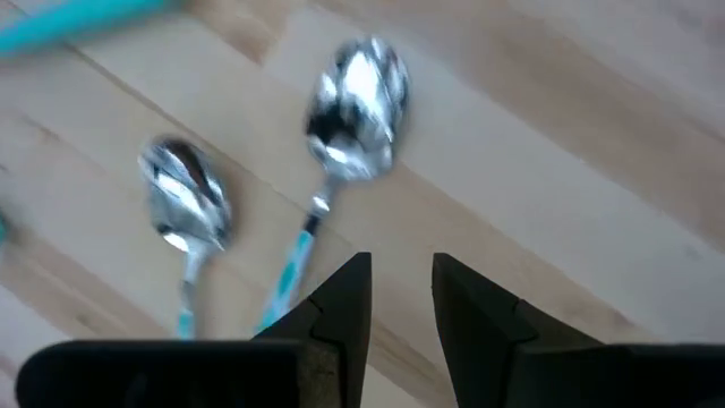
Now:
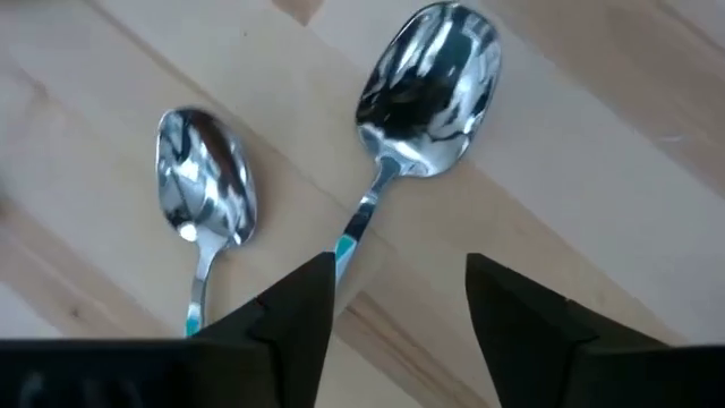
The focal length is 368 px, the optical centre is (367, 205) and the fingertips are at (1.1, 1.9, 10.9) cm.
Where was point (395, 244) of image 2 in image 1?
[350, 238]
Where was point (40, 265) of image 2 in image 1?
[51, 281]
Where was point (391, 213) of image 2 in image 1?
[342, 212]
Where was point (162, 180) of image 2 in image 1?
[150, 199]
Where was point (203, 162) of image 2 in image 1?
[184, 181]
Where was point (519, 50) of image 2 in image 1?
[433, 71]
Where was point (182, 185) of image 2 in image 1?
[168, 201]
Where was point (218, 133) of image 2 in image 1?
[193, 156]
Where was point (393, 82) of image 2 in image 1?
[329, 105]
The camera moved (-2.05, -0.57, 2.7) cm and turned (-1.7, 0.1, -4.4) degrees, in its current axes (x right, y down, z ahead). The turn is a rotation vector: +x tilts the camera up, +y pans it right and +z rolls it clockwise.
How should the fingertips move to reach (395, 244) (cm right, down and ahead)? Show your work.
Same point in image 1: (350, 238)
Lens distortion: small
Corrected for the turn = (350, 238) rotated by (1.7, -0.1, 4.4) degrees = (347, 226)
Disparity in x = 347 - 395 = -48 px
Pixels from centre = 347 - 367 = -20 px
Depth = (focal length × move right - pixels from centre × move ahead) / disparity = (368 × (-2.05) - (-20) × 2.7) / (-48) = (-754.4 - (-54)) / (-48) = -700.4 / (-48) = 14.6 cm
Right of the camera = (x - centre x) × depth / focal length = (395 - 367) × 14.6 / 368 = 1.1 cm
Down from the camera = (y - centre y) × depth / focal length = (244 - 205) × 14.6 / 368 = 1.5 cm
From the fingertips = (right, down, depth) - fingertips = (1.1, 1.5, 14.6) - (1.1, 1.9, 10.9) = (0.0, -0.4, 3.7) cm
If I closed now, would that point be between the fingertips? no
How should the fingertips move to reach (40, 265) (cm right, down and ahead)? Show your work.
Same point in image 1: (51, 281)
Lens distortion: small
Corrected for the turn = (51, 281) rotated by (1.7, -0.1, 4.4) degrees = (47, 245)
Disparity in y = 245 - 265 = -20 px
Pixels from centre = 245 - 205 = 40 px
Depth = (focal length × move down - pixels from centre × move ahead) / disparity = (368 × (-0.57) - 40 × 2.7) / (-20) = (-209.76 - 108) / (-20) = -317.76 / (-20) = 15.9 cm
Right of the camera ≈ -14.3 cm
Down from the camera ≈ 2.6 cm
From the fingertips = (right, down, depth) - fingertips = (-14.3, 2.6, 15.9) - (1.1, 1.9, 10.9) = (-15.4, 0.7, 5.0) cm
If I closed now, would that point be between the fingertips? no
